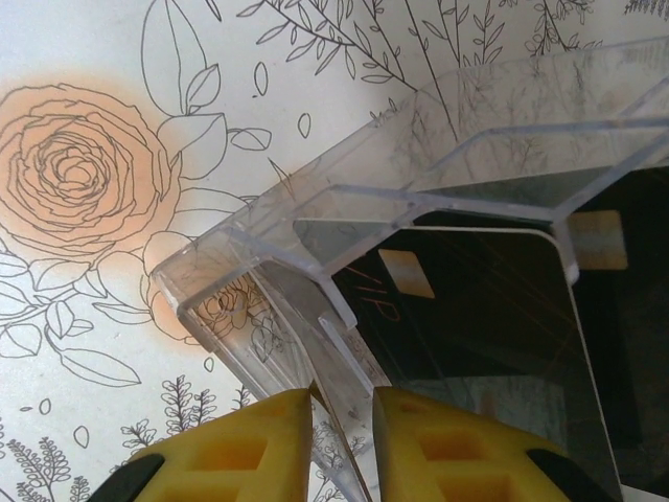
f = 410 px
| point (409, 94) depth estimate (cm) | 11.6 |
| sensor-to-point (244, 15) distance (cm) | 9.4 |
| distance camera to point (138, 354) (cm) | 10.8 |
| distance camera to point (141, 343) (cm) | 10.7 |
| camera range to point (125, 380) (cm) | 10.8 |
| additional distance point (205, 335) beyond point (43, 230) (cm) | 2.3 |
